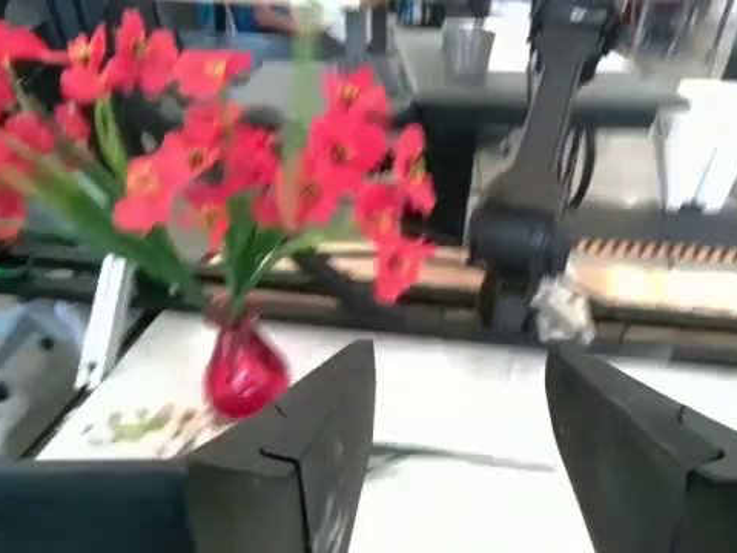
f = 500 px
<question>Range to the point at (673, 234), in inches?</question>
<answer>Looks like 97.6 inches.</answer>
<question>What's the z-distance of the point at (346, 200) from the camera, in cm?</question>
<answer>Looks like 23.4 centimetres.</answer>
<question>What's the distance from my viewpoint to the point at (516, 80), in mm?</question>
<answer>Estimated at 834 millimetres.</answer>
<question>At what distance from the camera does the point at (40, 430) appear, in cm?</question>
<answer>42.0 centimetres, roughly.</answer>
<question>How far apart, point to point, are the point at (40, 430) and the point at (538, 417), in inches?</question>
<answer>Roughly 16.0 inches in a straight line.</answer>
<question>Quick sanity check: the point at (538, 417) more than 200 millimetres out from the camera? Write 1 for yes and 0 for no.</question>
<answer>1</answer>
